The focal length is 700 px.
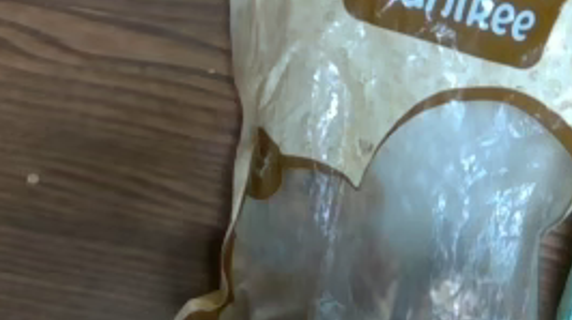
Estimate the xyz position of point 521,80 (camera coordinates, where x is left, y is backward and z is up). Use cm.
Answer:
(-7.6, -22.3, 2.6)

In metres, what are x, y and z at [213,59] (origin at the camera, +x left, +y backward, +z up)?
(0.025, -0.248, 0.035)

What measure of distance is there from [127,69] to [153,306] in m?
0.087

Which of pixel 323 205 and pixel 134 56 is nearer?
pixel 323 205

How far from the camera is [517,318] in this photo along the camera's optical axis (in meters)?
0.229

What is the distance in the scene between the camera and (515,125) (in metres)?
0.227

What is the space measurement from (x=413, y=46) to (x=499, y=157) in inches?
1.88

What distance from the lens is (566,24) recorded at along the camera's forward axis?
0.722 ft

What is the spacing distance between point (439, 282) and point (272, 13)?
102 millimetres

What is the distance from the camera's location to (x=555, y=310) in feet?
0.825

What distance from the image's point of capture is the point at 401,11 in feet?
0.699

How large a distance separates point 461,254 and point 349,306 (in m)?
0.042

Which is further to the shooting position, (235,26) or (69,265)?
(69,265)

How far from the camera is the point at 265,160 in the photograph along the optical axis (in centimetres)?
22.0

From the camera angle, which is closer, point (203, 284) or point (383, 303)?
point (383, 303)

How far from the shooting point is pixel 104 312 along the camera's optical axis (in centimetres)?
26.3

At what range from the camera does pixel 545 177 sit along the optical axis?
230 millimetres

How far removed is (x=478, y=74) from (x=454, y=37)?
1.5 centimetres

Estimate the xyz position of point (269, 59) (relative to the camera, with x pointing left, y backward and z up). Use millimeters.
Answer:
(5, -217, 31)

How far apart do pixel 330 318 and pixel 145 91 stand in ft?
0.339

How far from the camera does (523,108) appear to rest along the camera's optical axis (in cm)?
22.6
